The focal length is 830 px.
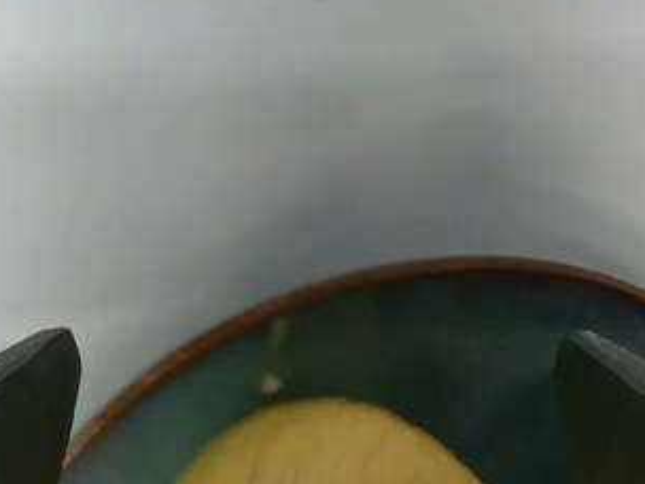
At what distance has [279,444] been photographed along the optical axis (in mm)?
137

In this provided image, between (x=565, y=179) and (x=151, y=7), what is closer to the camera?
(x=151, y=7)

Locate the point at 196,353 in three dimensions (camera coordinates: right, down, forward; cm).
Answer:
(-2.7, 2.3, 17.4)

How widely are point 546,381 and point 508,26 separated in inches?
3.17

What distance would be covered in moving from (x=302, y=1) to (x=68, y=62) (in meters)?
0.051

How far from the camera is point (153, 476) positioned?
0.603ft

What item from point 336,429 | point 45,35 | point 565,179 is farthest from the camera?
point 565,179

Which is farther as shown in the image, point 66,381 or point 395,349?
point 395,349

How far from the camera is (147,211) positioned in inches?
7.25

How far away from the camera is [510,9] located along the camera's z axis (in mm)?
185

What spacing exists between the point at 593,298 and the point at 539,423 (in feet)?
0.105

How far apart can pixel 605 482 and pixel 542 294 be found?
61 mm

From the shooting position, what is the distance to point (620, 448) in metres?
0.118

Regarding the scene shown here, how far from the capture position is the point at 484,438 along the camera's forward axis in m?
0.189

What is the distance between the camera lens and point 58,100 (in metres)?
0.175

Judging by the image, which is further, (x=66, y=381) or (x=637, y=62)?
(x=637, y=62)

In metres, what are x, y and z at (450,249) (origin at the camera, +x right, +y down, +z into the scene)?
(0.030, 0.001, 0.199)

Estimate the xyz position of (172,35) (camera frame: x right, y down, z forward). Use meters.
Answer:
(-0.032, -0.044, 0.175)

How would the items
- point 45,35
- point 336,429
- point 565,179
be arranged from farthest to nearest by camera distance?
1. point 565,179
2. point 45,35
3. point 336,429

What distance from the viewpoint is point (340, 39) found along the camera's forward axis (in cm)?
18.1

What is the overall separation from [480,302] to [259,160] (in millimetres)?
58

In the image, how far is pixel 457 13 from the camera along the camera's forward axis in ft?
0.603

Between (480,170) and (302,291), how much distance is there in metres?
0.053
